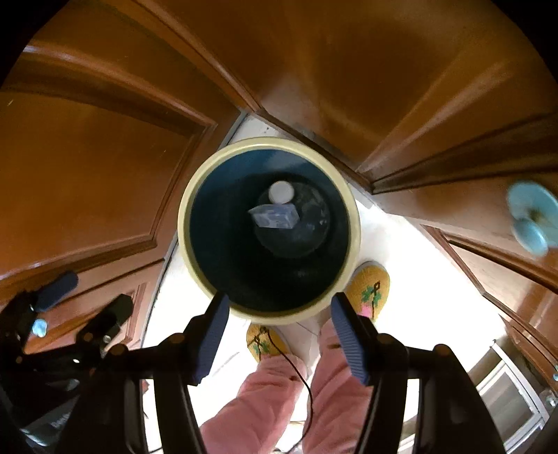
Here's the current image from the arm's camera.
The depth offset of the surface at 311,312 relative to the surface at 172,351 is 193 mm.
A straight line from the surface at 363,172 to the surface at 172,351 would be 314 mm long.
The surface at 204,139 is at a depth of 361 mm.
The camera depth at the surface at 363,172 is 291 mm.
The surface at 443,155 and the surface at 311,312 sit about 229 mm from each other.
The surface at 443,155 lies at roughly 91 mm from the camera.
Seen from the camera, the surface at 237,181 lies at a depth of 341 mm.
